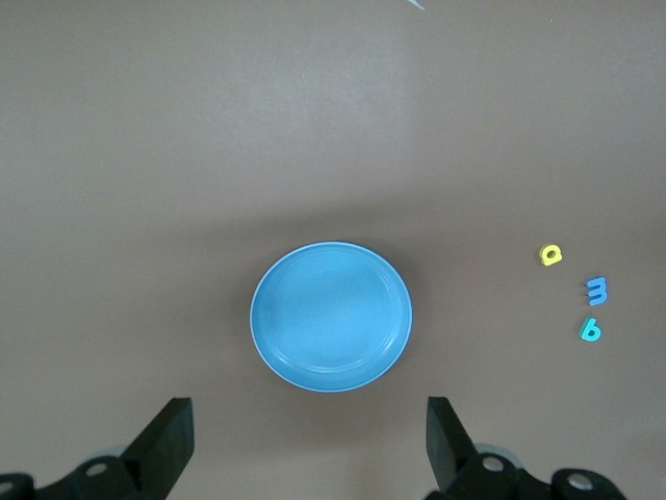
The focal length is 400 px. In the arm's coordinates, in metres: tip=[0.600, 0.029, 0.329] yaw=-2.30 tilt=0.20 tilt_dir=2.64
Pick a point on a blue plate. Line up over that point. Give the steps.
Blue plate: pixel (331, 304)
Going straight down, the gripper lands at: (314, 228)
Gap right in the picture: about 0.019 m
Gap up in the picture: about -0.097 m
Picture right, in the arm's axes = (cos(yaw), sin(yaw)) = (cos(-2.30), sin(-2.30)) = (-0.666, -0.746)
Picture up, in the arm's axes = (-sin(yaw), cos(yaw)) = (0.746, -0.666)
Move = gap right * picture right + gap up * picture up = 0.019 * (-0.666, -0.746) + (-0.097) * (0.746, -0.666) = (-0.085, 0.050) m
New position = tip + move = (0.600, 0.029) + (-0.085, 0.050) = (0.515, 0.079) m
Distance to move = sqrt((-0.085)^2 + 0.050^2) = 0.099 m
Lined up to begin with (within 0.02 m)? 0.099 >= 0.02, so no
